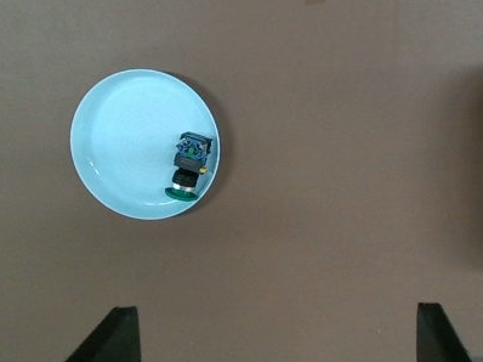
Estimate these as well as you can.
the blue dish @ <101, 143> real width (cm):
18
